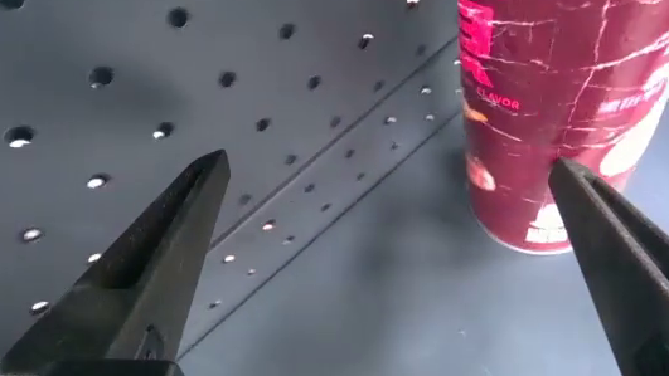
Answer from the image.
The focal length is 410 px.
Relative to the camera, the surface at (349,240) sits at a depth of 21.4 cm.
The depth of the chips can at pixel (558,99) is 10.8 cm.
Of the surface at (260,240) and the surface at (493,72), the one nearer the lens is the surface at (493,72).
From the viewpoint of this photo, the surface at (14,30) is 9.2 cm away.
